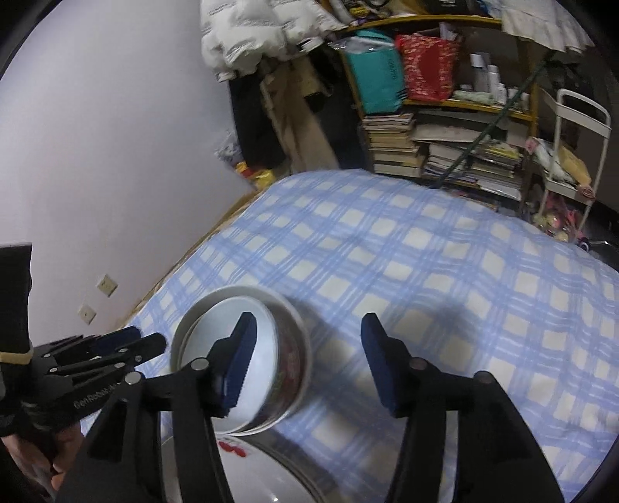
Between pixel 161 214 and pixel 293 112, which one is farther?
pixel 161 214

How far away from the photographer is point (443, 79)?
52.0cm

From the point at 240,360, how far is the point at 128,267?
116.9 cm

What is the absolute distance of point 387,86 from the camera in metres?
0.627

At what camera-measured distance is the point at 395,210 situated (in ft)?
1.014

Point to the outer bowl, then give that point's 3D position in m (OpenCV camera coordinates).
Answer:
[290, 356], at (-0.013, 0.071, 0.161)

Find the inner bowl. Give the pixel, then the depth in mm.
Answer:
(209, 333), 196 mm

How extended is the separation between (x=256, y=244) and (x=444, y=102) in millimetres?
768

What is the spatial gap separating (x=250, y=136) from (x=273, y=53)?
1.341 feet

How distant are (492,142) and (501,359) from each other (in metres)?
0.849

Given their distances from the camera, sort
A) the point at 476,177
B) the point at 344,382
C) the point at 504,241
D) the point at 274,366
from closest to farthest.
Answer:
the point at 274,366
the point at 344,382
the point at 504,241
the point at 476,177

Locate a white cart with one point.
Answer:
[573,155]

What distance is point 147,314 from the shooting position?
0.352 metres

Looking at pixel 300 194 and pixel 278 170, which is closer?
pixel 300 194

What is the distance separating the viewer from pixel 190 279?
36.8 cm

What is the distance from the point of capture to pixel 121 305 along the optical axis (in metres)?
0.912

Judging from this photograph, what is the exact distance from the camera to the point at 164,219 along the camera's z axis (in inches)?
38.32

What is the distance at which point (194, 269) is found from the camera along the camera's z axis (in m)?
0.384

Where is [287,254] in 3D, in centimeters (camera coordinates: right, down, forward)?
(-2.9, -0.3, 31.8)

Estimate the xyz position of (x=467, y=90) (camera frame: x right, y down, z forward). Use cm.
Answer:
(57.7, -60.8, 56.2)
